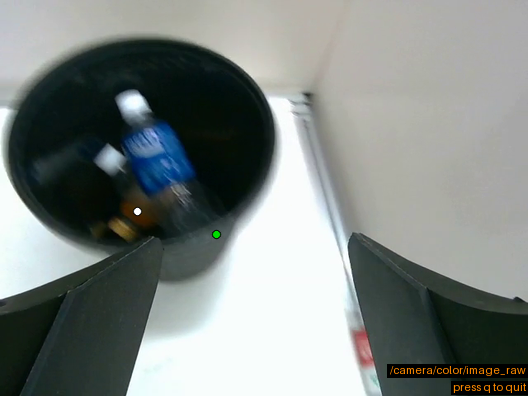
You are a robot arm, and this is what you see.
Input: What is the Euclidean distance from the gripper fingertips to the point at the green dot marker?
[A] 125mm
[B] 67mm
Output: A
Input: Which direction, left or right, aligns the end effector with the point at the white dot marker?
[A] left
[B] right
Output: A
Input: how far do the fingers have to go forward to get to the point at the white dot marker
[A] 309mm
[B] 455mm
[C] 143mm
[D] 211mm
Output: D
